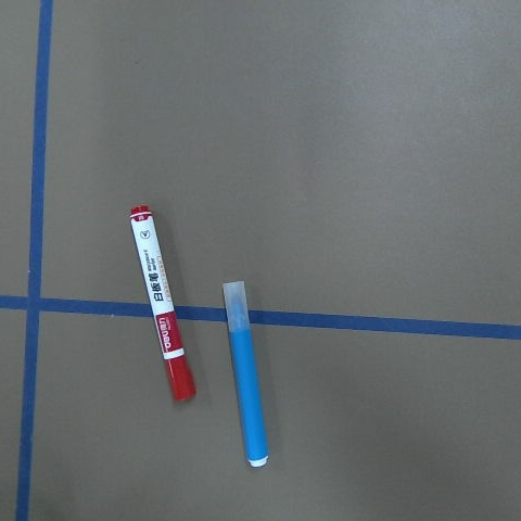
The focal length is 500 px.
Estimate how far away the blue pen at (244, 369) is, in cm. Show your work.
Physical size ≈ 13.1 cm
Opposite edges: (233, 283), (258, 466)
Apparent size = sqrt((258 - 233)^2 + (466 - 283)^2) = 185 px
Distance from the camera = focal length * physical size / apparent size = 500 * 13.1 / 185 = 35.4 cm
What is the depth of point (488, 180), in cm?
35.8
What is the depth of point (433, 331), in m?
0.360
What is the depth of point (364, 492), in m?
0.364
